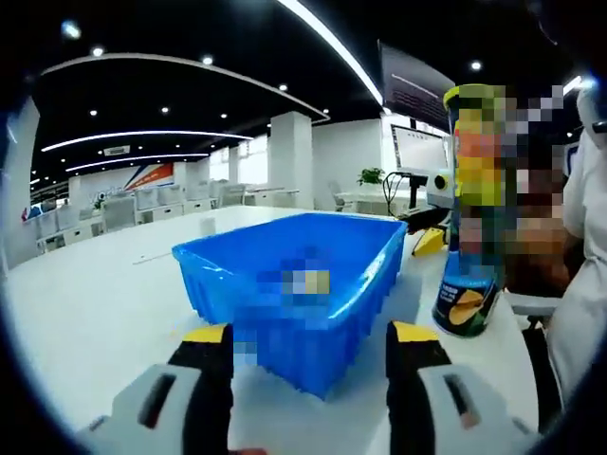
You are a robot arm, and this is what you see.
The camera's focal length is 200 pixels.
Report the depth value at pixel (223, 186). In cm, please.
244.0 centimetres
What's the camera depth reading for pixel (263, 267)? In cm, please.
24.7 centimetres
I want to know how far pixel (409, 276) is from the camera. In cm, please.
24.9 centimetres
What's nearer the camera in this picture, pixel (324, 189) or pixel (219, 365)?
pixel (219, 365)
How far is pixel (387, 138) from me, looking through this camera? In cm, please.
423.4 centimetres
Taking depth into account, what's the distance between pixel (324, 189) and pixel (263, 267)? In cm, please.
495.7 centimetres
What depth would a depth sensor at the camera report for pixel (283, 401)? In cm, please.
8.9 centimetres
